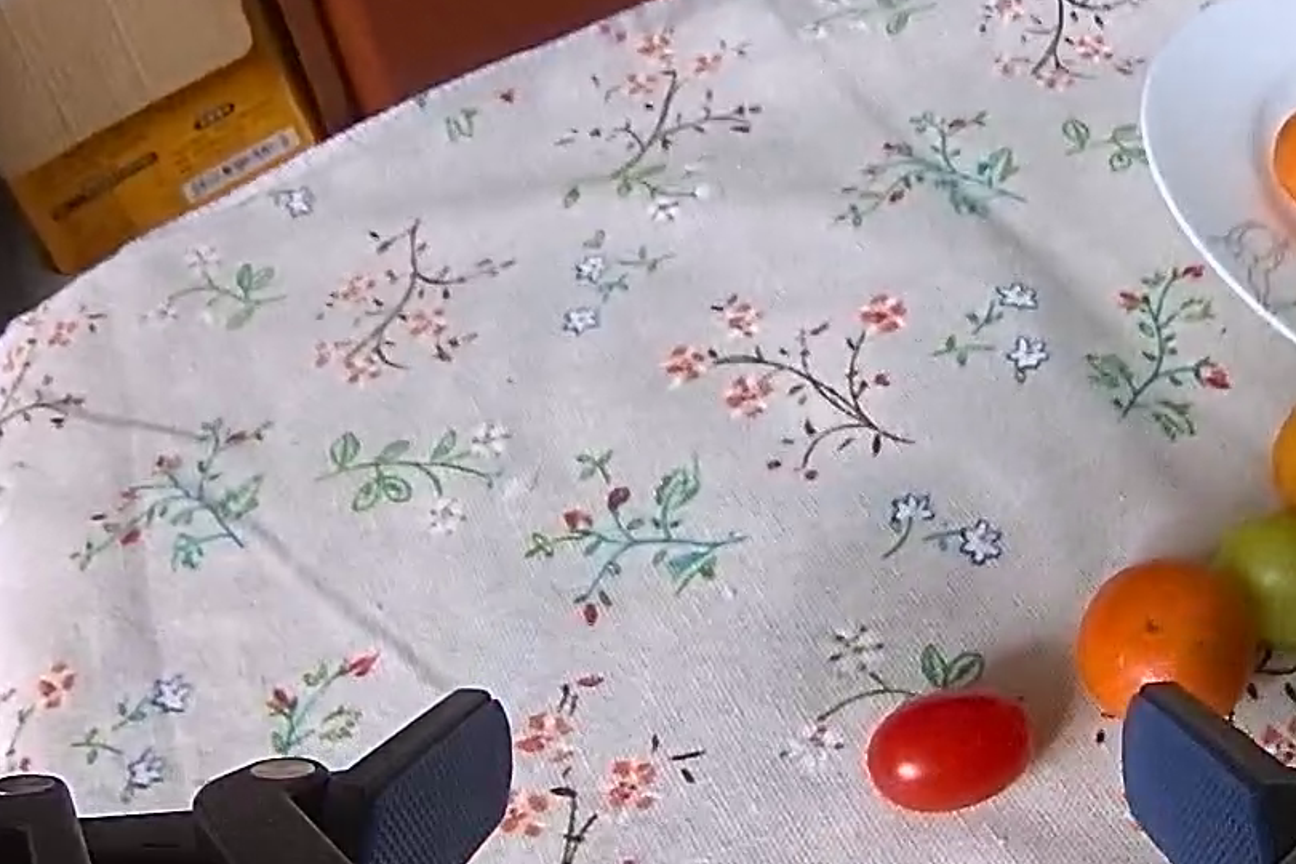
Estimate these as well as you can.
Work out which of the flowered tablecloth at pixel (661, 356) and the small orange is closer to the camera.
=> the small orange
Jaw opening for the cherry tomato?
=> ~2.7 centimetres
